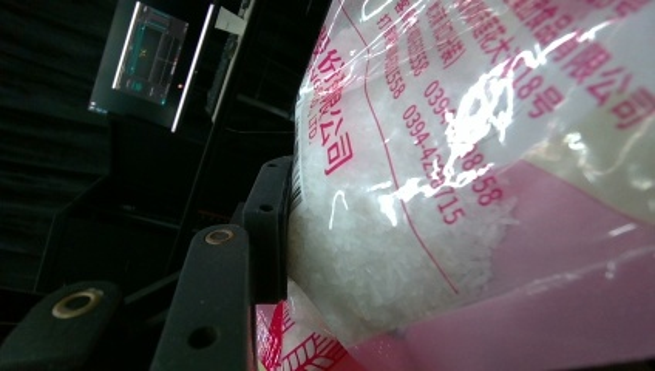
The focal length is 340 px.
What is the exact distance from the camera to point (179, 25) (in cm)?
148.6

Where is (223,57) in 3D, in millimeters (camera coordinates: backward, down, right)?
(-1475, -563, -459)

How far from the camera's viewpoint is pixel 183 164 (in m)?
1.700

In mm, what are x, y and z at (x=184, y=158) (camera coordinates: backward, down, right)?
(-1672, -136, -713)

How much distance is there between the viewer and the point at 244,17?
1.227 meters

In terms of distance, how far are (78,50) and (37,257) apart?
117.5cm

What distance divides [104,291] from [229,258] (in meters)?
0.022

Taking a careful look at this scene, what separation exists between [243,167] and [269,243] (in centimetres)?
162.7

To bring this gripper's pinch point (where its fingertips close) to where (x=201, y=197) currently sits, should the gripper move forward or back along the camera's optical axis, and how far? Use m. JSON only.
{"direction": "forward", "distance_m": 1.051}

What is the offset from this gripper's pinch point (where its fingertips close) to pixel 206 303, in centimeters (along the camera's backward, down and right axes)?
(5.8, 1.7, -2.9)

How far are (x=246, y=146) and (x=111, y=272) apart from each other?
0.833 meters

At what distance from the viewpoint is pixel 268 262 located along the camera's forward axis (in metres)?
0.079

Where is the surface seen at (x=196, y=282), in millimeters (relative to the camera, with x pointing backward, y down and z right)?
(-57, 17, -22)

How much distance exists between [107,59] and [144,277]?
0.994m

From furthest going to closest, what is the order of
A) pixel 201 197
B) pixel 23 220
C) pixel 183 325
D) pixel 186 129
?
pixel 23 220 → pixel 186 129 → pixel 201 197 → pixel 183 325

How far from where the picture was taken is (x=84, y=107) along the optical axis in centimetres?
178.1

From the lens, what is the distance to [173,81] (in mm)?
1540

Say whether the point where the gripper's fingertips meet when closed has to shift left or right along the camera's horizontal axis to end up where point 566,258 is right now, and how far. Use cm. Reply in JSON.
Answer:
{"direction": "right", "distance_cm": 2.5}

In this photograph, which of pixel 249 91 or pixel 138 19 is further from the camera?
pixel 249 91

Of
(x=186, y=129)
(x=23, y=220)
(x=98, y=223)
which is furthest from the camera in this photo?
(x=23, y=220)

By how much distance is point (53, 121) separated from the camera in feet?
5.775

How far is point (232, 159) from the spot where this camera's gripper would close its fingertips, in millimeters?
1591

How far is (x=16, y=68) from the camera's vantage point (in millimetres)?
1664

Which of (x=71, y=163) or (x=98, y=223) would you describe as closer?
(x=98, y=223)

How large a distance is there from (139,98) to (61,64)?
580mm

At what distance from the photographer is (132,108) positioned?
1.535m

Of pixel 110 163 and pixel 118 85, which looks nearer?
pixel 118 85
